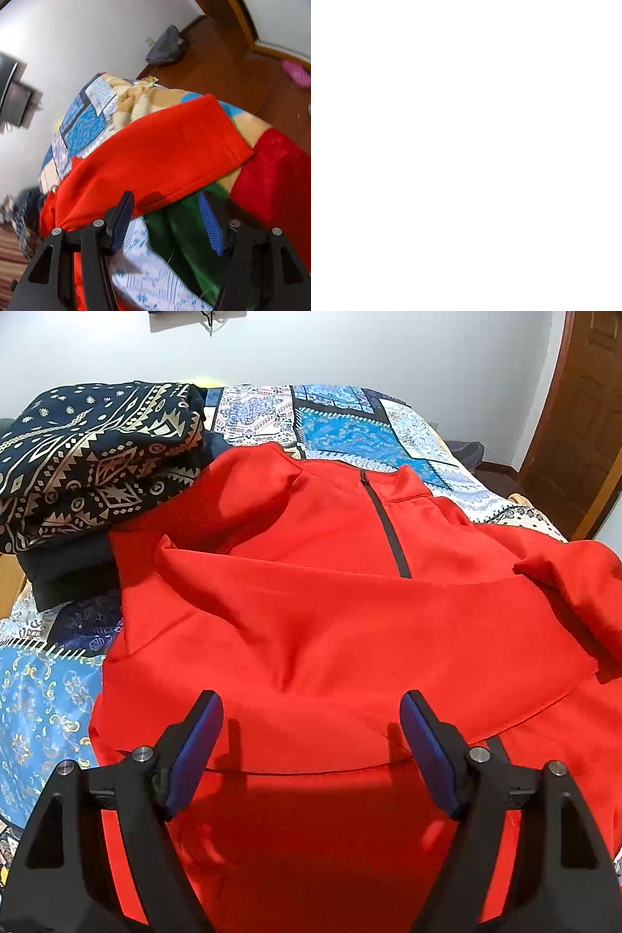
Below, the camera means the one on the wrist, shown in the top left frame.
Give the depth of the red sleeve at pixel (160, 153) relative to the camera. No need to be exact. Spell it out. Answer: One hundred thirty-seven millimetres
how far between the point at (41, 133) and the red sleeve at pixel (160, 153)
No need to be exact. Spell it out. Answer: One thousand five hundred ninety-three millimetres
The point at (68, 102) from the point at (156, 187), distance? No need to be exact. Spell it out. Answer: One thousand four hundred seventy-three millimetres
